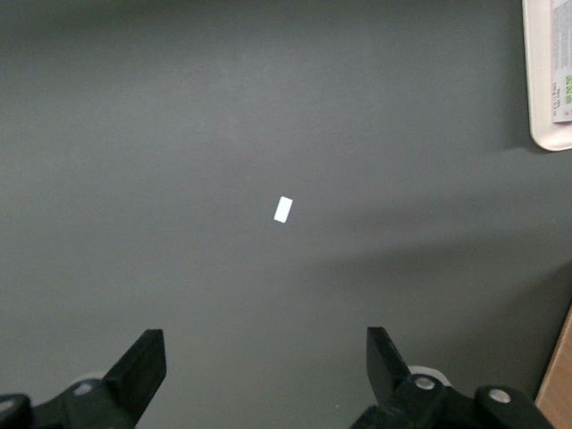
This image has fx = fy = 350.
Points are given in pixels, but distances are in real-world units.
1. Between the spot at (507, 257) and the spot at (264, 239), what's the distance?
About 36.1 centimeters
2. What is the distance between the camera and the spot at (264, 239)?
About 53.5 centimeters
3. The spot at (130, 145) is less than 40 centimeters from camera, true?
No
